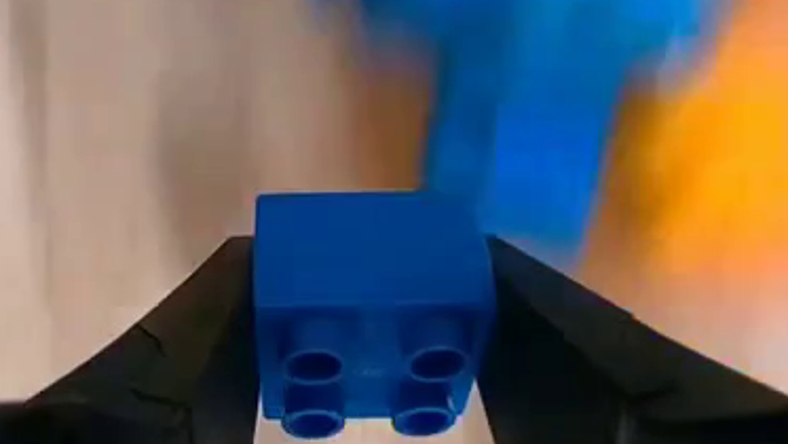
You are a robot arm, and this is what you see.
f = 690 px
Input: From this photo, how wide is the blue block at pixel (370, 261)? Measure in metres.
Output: 0.030 metres
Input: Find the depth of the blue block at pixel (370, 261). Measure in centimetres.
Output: 8.9 centimetres
